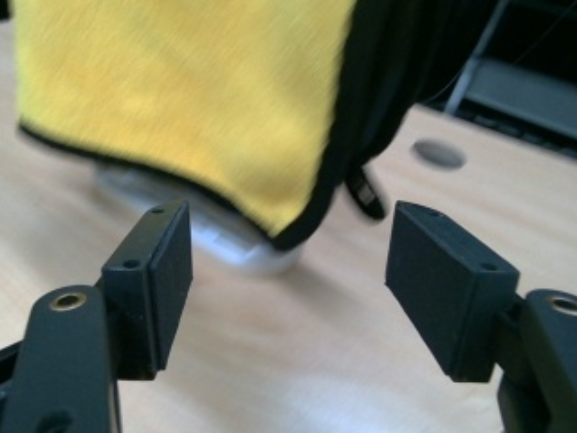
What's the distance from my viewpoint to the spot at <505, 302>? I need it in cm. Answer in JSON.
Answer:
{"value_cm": 7.6}
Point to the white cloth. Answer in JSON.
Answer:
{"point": null}
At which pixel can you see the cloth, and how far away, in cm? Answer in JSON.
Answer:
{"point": [184, 100], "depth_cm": 19.1}
